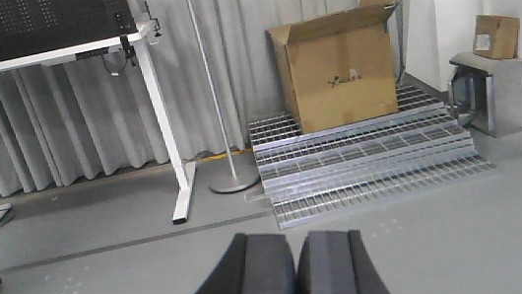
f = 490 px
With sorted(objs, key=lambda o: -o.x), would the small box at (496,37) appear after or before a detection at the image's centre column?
before

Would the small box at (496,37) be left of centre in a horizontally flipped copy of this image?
yes

